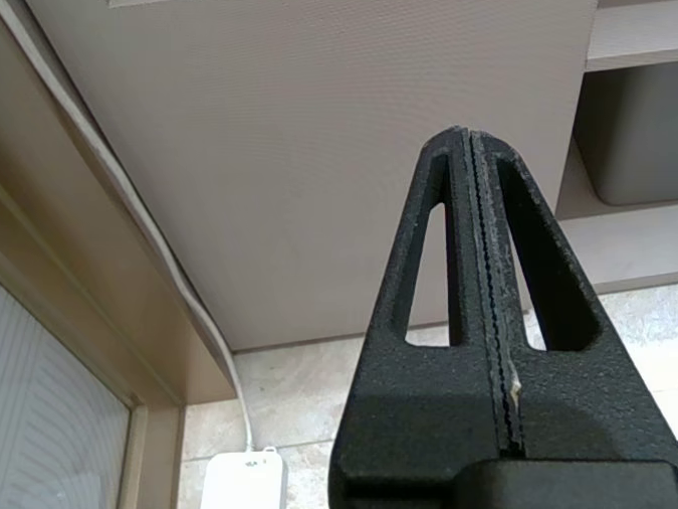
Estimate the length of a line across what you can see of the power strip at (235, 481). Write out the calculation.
True span ≈ 10.0 cm
Endpoints: (203, 481), (285, 483)
Apparent span = √((285 - 203)² + (483 - 481)²) = 82 px
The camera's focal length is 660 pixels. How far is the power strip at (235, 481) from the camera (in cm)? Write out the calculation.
Depth = focal length · true span / apparent span = 660 · 10.0 / 82 = 80.5 cm
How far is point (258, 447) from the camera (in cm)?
83.8
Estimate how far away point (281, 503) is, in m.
0.763
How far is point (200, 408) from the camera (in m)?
0.884
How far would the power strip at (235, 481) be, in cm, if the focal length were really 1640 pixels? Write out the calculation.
Depth = focal length · true span / apparent span = 1640 · 10.0 / 82 = 200.0 cm
